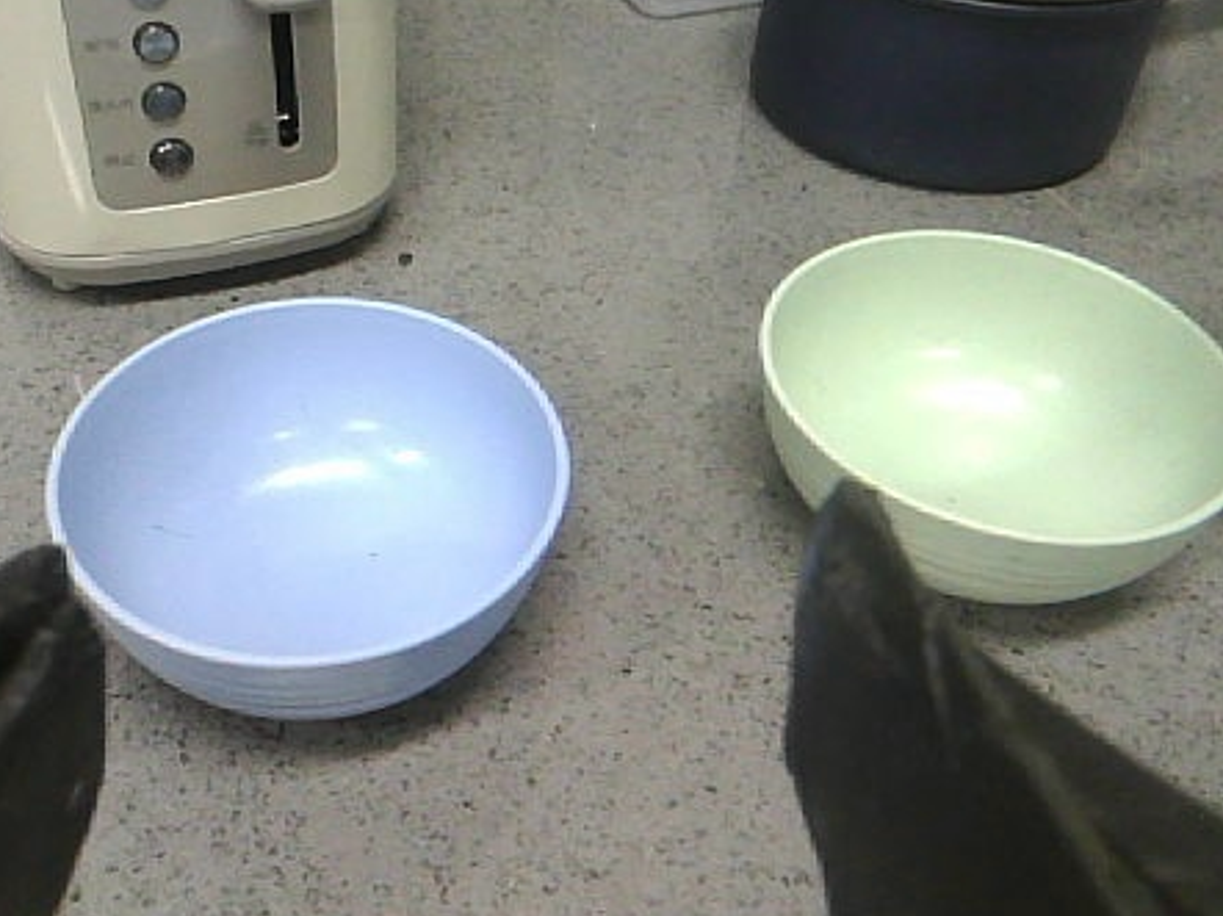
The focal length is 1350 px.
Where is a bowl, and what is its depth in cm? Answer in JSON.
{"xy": [1047, 427], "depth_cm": 44.0}
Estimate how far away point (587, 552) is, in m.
0.40
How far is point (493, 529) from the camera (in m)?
0.38
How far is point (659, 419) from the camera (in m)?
0.45
